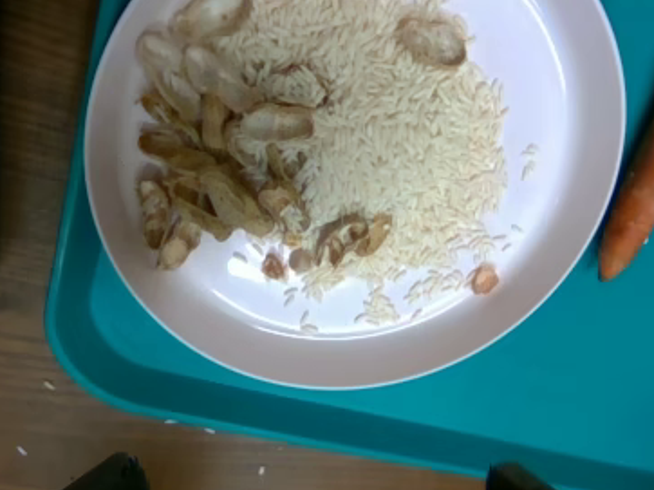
**Which way should the camera pan to bring the brown crumb at (486, 281) to the centre of the view, right or left?**
Right

**Turning the image 90 degrees counterclockwise, in which half would the brown crumb at (486, 281) land, bottom or top?**
Top

**Assuming grippers parked at each side edge of the image and the closer one picks things up, will the left gripper pick up the white plate at (526, 2)?**
No

